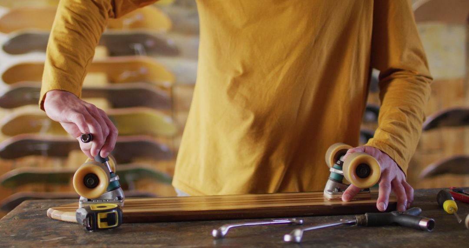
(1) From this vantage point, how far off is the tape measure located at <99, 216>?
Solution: 3.6 ft
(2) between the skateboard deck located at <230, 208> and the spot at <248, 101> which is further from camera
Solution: The spot at <248, 101>
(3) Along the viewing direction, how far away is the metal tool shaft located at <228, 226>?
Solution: 3.6 ft
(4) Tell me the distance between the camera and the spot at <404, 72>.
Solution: 4.6 ft
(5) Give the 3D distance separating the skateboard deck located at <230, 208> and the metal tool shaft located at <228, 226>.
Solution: 0.4 ft
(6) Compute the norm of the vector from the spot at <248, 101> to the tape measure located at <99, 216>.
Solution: 1.4 ft
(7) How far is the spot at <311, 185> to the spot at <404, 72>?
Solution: 1.0 ft
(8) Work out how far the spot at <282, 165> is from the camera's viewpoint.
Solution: 4.6 ft
